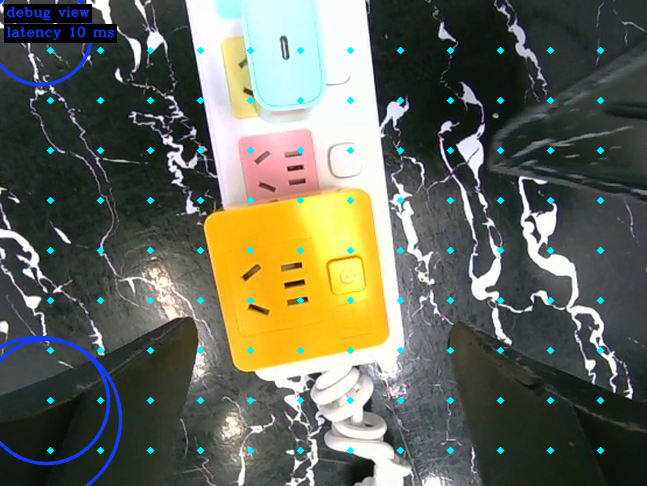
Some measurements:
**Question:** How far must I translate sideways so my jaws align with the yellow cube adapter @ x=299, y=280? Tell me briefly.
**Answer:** For the yellow cube adapter @ x=299, y=280: 0.9 cm left.

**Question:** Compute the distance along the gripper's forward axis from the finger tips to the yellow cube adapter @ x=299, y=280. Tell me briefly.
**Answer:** Around 2.2 cm forward.

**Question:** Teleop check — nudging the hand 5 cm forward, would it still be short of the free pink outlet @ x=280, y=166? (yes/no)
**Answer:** Yes

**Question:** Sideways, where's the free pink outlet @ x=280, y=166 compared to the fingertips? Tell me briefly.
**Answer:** It comes to 2.1 cm left.

